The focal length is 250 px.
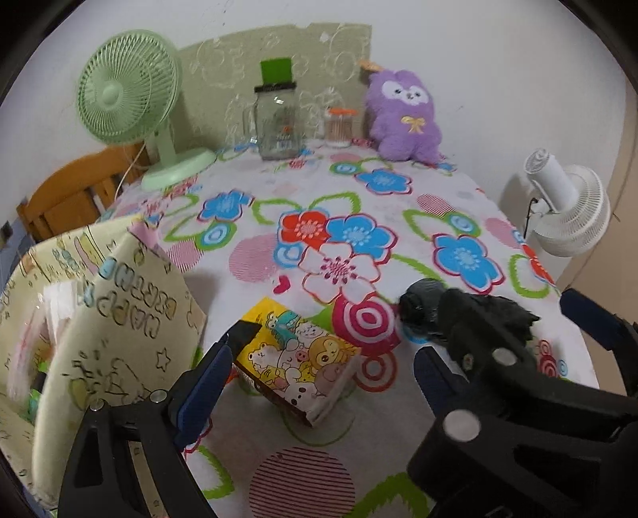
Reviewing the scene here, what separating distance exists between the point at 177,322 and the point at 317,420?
0.099m

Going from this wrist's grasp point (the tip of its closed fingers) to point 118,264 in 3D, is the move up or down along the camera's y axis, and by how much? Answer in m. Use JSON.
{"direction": "up", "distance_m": 0.041}

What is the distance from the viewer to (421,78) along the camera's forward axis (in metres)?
0.365

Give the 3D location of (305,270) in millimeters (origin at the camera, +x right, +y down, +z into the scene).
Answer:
(-14, -7, 204)

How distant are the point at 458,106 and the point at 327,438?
652 millimetres

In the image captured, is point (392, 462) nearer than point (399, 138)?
Yes

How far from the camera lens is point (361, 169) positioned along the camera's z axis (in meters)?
0.351

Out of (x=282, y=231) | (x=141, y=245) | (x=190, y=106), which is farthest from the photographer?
(x=190, y=106)

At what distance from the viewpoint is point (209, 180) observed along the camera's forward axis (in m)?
0.355

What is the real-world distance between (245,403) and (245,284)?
0.321 feet

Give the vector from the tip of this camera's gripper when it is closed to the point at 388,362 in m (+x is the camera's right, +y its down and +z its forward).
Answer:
(0.043, 0.019, 0.017)

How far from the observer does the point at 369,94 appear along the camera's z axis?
14.06 inches

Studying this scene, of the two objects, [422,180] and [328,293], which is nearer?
[328,293]

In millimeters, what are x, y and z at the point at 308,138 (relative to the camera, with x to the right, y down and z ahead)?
(-29, -313, 483)

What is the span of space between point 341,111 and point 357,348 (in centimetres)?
41.0

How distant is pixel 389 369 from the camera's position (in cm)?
14.4

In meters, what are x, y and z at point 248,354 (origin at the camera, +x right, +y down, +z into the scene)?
(-0.041, 0.042, 0.129)

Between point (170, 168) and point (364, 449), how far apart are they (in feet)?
1.686

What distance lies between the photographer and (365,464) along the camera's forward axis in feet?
0.343

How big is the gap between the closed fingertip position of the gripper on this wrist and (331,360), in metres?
0.012

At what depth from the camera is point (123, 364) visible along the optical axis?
7.7cm

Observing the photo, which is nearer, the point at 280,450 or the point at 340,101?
the point at 280,450

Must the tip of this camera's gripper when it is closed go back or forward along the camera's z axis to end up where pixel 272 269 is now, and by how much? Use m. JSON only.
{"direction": "forward", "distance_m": 0.075}

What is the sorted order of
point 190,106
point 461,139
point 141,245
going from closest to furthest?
point 141,245, point 190,106, point 461,139

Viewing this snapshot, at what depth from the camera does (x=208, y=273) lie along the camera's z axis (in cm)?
20.6

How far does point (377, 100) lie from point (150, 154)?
559 mm

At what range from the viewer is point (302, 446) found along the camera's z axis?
113 millimetres
